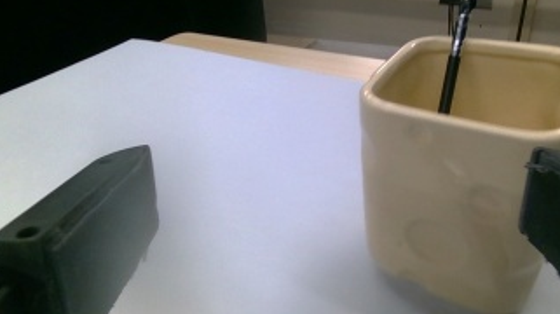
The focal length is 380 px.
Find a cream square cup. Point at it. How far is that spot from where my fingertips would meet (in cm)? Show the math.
Where the fingertips would meet: pixel (332, 155), depth ~ 11.2 cm
Cream square cup: pixel (443, 161), depth ~ 14.1 cm
Forward = object depth - fingertip depth = 14.1 - 11.2 = 2.9 cm
Right of the fingertips ~ 4.4 cm
Down from the fingertips ~ 0.4 cm
Total distance = sqrt(forward**2 + right**2 + down**2) = sqrt(2.9**2 + 4.4**2 + 0.4**2) = 5.3 cm
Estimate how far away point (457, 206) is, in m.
0.148
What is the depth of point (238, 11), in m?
1.328
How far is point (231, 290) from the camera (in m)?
0.213
